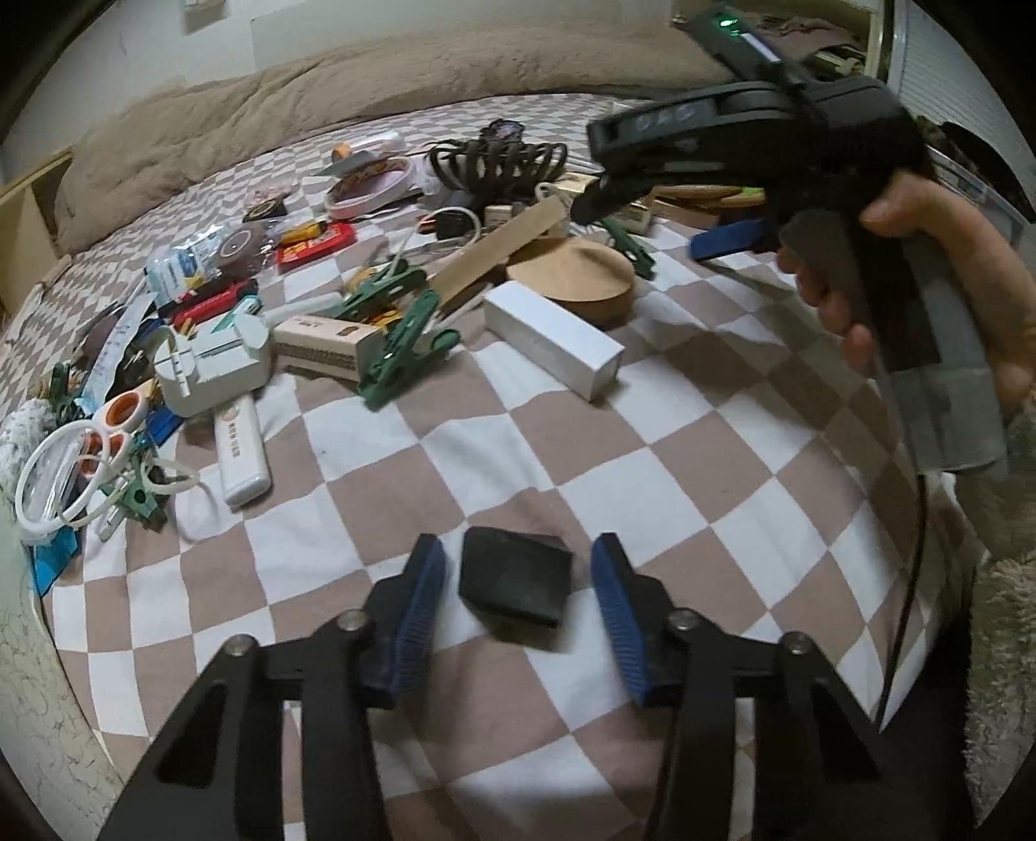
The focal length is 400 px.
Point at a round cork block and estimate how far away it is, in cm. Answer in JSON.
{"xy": [574, 281], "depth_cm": 18.1}
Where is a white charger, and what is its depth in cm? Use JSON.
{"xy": [214, 365], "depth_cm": 14.7}
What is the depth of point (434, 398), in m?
0.160
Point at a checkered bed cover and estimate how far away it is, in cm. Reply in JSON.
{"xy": [680, 453], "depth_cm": 14.3}
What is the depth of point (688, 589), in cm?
11.4
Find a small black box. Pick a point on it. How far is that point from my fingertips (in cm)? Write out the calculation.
Where the fingertips would meet: at (512, 548), depth ≈ 13.1 cm
Small black box: at (516, 584), depth ≈ 9.8 cm
Forward = object depth − fingertip depth = 9.8 − 13.1 = -3.3 cm
Right of the fingertips ≈ 0.1 cm
Down from the fingertips ≈ 0.1 cm
Distance = √(forward² + right² + down²) = √((-3.3)² + 0.1² + 0.1²) = 3.3 cm
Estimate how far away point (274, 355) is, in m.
0.176
